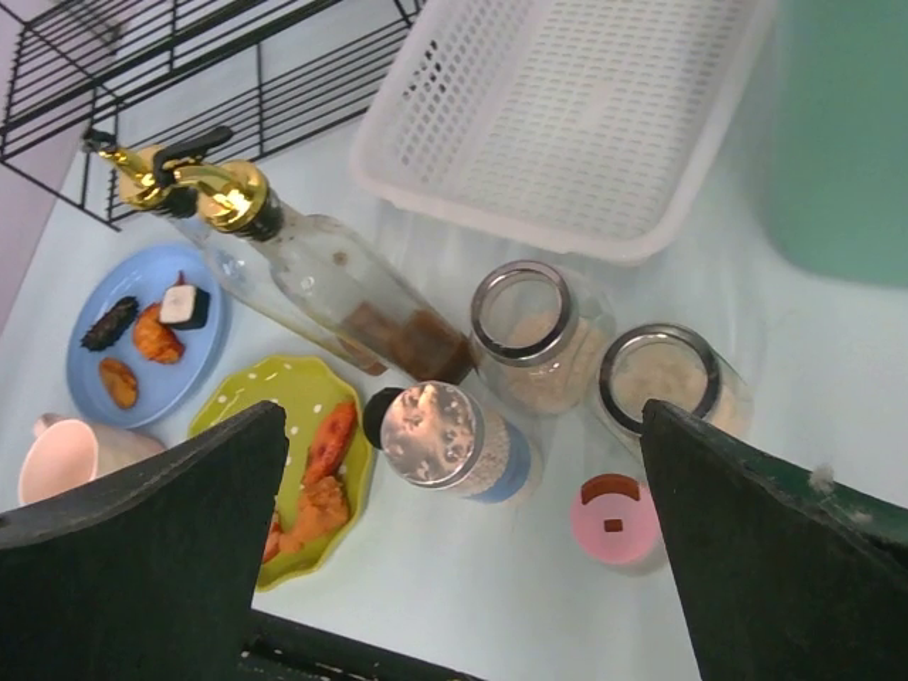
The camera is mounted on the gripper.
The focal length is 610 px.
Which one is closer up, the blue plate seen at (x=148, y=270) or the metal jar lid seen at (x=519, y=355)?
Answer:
metal jar lid
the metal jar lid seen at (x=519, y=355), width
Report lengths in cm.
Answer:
6.6
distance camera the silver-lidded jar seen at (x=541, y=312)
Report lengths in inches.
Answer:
15.1
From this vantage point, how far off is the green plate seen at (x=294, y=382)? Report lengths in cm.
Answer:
54.3
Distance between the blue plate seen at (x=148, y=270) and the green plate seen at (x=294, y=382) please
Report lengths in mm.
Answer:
248
